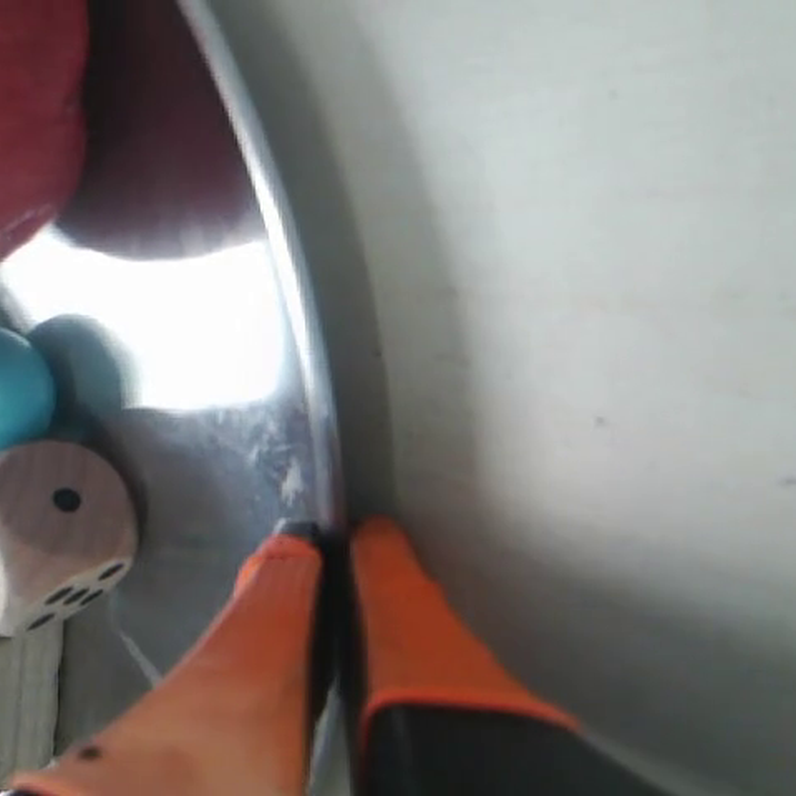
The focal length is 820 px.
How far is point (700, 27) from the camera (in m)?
0.081
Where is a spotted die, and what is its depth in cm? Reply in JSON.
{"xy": [37, 536], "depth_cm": 14.5}
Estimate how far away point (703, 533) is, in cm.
9.0
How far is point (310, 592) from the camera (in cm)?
9.3
